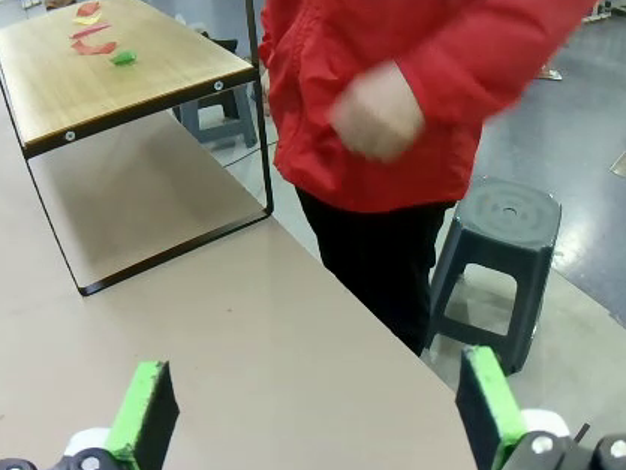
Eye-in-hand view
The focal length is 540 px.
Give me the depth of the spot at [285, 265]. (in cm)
Maybe 49.5 cm.
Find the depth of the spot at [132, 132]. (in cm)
It's 70.2 cm away.
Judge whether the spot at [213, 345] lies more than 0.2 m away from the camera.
yep
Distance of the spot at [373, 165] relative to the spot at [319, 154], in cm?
It comes to 7.3 cm.
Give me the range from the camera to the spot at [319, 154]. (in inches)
It's 26.2 in away.
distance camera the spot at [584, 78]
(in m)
That's 2.848 m.
